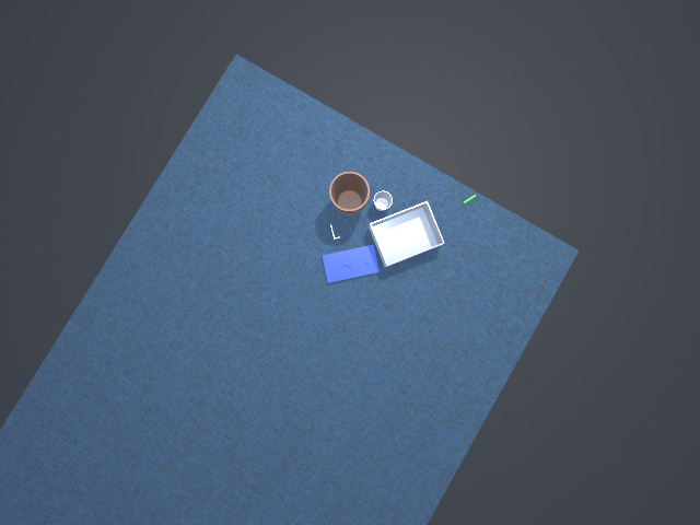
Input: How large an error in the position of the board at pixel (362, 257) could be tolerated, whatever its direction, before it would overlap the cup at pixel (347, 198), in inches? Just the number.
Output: 3.5
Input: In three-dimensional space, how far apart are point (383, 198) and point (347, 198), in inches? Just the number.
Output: 3.9
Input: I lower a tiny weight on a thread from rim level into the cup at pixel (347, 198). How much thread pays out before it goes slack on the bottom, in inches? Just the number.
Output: 5.0
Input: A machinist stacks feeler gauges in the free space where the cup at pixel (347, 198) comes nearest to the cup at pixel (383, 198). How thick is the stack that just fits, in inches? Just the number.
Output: 0.7
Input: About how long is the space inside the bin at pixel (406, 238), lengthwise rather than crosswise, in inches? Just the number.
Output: 6.1
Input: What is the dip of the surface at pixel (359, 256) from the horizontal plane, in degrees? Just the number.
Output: 1
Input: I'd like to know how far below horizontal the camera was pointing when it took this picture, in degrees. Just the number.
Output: 86
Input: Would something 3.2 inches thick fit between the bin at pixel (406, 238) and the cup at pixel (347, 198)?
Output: No.
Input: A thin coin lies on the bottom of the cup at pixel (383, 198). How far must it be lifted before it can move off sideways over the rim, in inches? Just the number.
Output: 1.9
